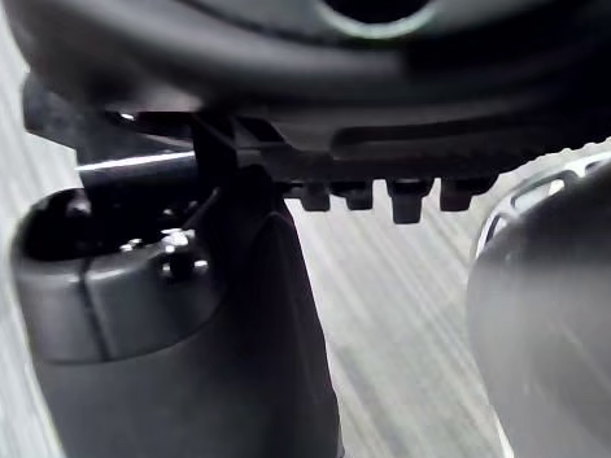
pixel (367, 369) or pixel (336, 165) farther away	Pixel (367, 369).
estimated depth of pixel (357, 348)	0.671 metres.
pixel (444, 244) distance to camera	0.604 metres.
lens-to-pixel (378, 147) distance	0.067 metres.
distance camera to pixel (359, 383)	0.667 metres.
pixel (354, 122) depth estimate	0.057 metres.
